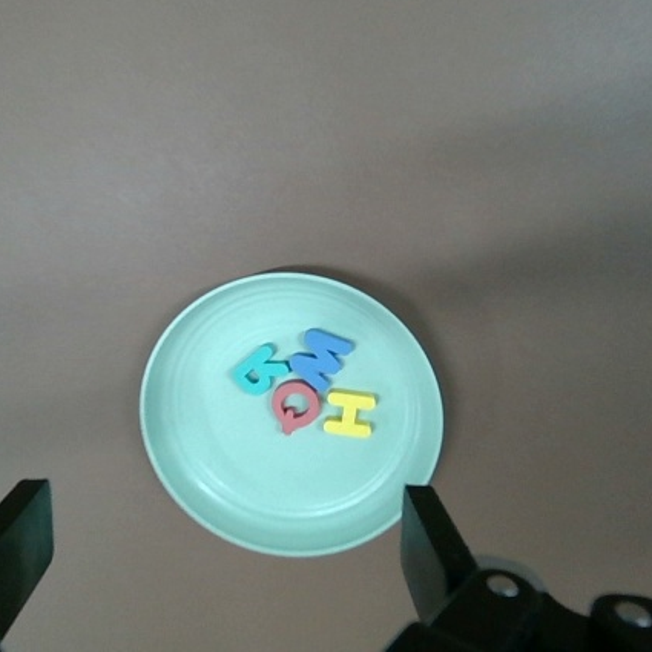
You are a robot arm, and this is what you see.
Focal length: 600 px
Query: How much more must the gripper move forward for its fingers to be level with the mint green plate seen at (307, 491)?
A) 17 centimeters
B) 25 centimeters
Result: B)
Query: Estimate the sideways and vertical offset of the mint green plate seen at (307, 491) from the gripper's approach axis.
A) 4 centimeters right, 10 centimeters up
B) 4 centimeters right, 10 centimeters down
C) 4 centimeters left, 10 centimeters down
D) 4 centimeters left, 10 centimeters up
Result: B)
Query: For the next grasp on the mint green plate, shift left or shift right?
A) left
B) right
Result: B)
